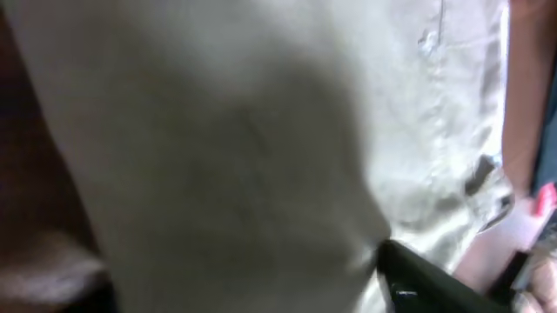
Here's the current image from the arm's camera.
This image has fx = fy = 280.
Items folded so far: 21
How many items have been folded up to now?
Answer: 21 items
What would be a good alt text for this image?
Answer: Blurred close-up of pale, greenish-grey fabric against a dark brown background.
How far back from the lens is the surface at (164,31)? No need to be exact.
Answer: 82 millimetres or so.
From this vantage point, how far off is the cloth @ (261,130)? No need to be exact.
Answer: I'd say 112 millimetres.
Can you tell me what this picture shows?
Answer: A blurry close-up of a pale grey-green piece of fabric, possibly a garment, lying over a dark brown surface, with some dark and red shapes at the right edge.
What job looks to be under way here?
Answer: Probably handling a piece of fabric
